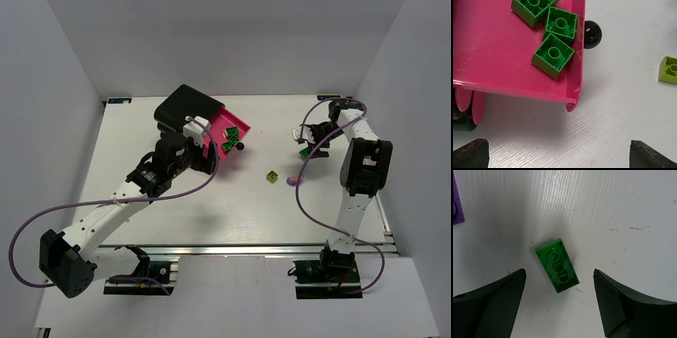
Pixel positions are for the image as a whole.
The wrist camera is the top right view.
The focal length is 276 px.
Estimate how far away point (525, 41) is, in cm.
29.1
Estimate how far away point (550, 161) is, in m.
0.375
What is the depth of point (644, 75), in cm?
42.0
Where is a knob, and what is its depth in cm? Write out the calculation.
Pixel: (591, 35)
Opposite edges: (592, 21), (592, 47)
Span in the image = 47 - 21 = 26 px
Real span ≈ 2.8 cm
Depth = focal length * real span / span in the image = 276 * 2.8 / 26 = 29.7 cm
